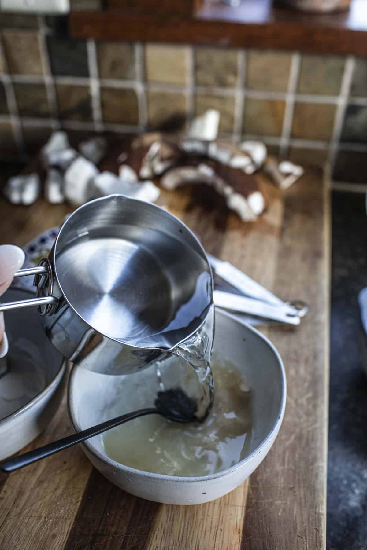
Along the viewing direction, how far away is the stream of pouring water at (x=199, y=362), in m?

0.530 m

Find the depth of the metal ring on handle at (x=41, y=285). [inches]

19.8 in

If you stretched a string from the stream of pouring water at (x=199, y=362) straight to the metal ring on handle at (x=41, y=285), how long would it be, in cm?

11.4 cm

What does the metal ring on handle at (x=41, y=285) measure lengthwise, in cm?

3.6 cm

